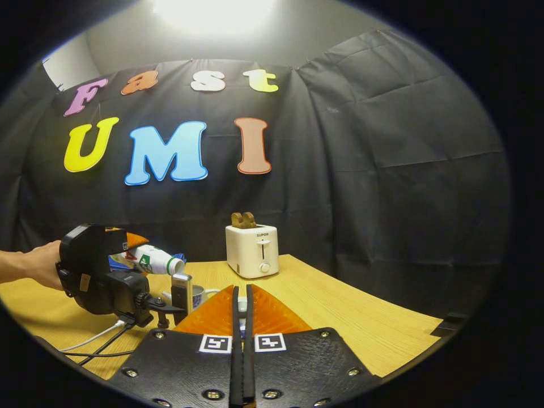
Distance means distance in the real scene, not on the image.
### How much is the distance from pixel (147, 124) to pixel (319, 308)?
Looks like 98.3 cm.

### What's the depth of pixel (304, 314) in this frame?
26.9 cm.

### More than 43 cm between the camera and the table at (355, 323)? Not visible? Then just say 'N/A'.
no

### Can you see whether the white toaster or pixel (348, 134) is farther from the camera? Not visible? Then just say 'N/A'.
Pixel (348, 134) is farther.

